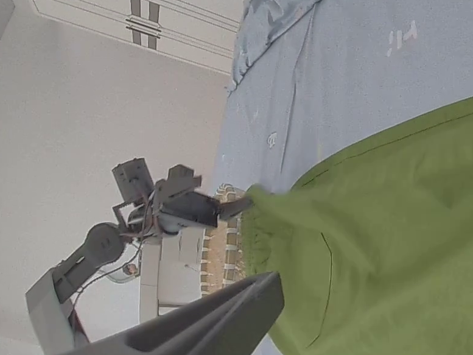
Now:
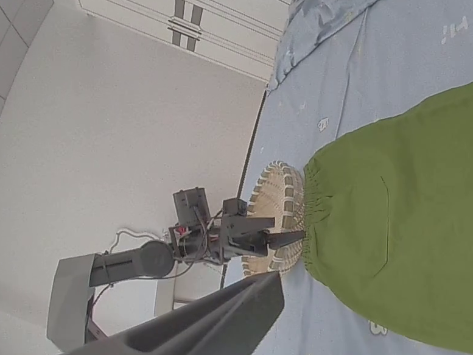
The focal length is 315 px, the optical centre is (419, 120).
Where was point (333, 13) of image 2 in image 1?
[282, 9]
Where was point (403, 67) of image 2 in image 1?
[347, 81]
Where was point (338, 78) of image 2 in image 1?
[286, 86]
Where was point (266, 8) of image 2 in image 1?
[225, 1]
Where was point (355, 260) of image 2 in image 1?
[299, 319]
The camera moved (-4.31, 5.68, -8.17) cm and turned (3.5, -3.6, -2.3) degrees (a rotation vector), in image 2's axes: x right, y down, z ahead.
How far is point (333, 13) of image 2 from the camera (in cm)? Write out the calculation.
Same point in image 1: (282, 9)
Lens distortion: too large to triangulate
Depth ~ 85.0 cm
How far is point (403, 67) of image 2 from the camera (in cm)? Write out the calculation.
Same point in image 1: (347, 81)
Lens distortion: small
Without the rotation = (347, 81) rotated by (-3.5, 3.6, 2.3) degrees = (369, 98)
Disparity in x = 369 - 403 = -34 px
Pixels from centre = 369 - 419 = -50 px
Depth = (focal length * move right - pixels from centre * move ahead) / disparity = (315 * (-4.31) - (-50) * (-8.17)) / (-34) = (-1357.65 - 408.5) / (-34) = -1766.15 / (-34) = 51.9 cm
